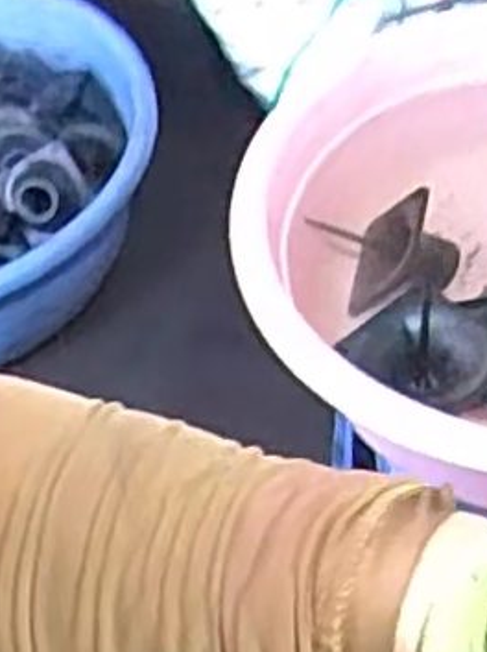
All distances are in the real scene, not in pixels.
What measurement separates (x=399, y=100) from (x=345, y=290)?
0.539ft

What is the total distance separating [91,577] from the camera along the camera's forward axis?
0.970 feet

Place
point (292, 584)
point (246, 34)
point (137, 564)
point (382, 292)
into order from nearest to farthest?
point (292, 584) → point (137, 564) → point (382, 292) → point (246, 34)

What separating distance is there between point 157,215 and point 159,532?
1.504m

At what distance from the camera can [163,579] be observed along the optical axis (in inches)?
11.25

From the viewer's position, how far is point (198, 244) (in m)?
1.757

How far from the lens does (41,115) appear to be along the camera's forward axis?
4.921 feet

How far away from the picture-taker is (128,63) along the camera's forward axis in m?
1.597

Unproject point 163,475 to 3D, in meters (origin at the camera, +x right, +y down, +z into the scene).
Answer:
(-0.020, 0.038, 0.304)

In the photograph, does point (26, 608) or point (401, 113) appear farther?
point (401, 113)

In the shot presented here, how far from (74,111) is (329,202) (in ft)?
2.461

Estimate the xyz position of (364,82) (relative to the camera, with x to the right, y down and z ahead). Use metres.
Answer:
(0.092, -0.183, 0.922)

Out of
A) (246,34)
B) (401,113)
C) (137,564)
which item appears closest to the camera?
(137,564)

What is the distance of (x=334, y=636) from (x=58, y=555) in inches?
3.15

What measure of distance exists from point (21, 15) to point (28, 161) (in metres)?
0.334

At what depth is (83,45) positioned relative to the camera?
1614mm

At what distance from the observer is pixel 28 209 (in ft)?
4.461

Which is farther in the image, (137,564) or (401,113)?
(401,113)

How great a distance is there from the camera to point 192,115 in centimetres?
172.2

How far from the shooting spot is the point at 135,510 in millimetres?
299

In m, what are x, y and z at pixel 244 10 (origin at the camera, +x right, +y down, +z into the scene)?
(0.004, -0.400, 1.589)

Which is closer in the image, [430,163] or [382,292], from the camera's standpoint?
[382,292]

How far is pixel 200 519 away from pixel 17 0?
4.722 ft
